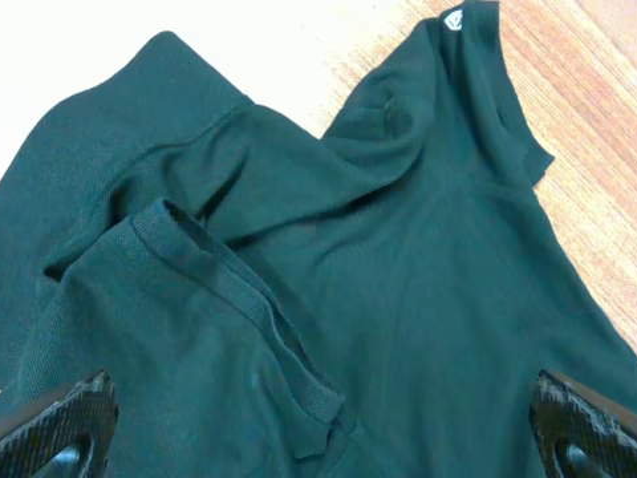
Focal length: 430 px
How far forward must the end effector still travel before its fingertips draw level with the garment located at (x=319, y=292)? -> 5.4 in
